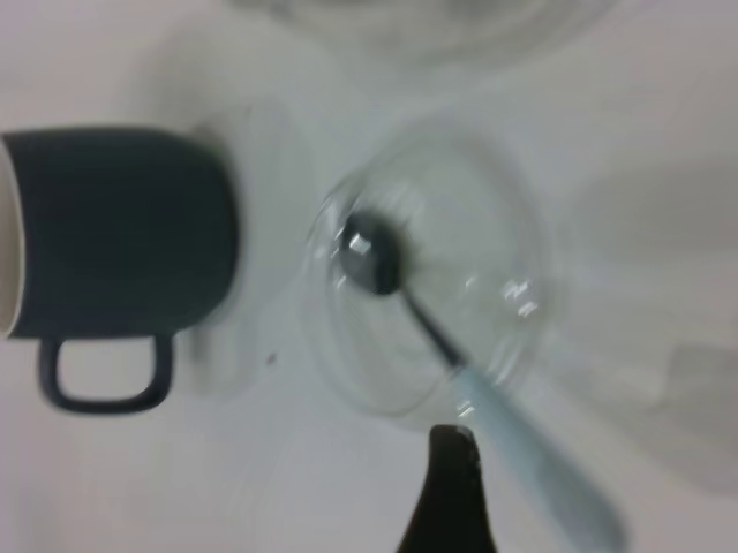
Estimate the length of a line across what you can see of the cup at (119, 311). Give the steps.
Actual size ≈ 12.3 cm
Endpoints: (119, 128), (119, 414)
Apparent size = 414 - 128 = 286 px
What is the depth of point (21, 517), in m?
0.598
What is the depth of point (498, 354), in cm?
20.3
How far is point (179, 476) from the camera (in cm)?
36.4
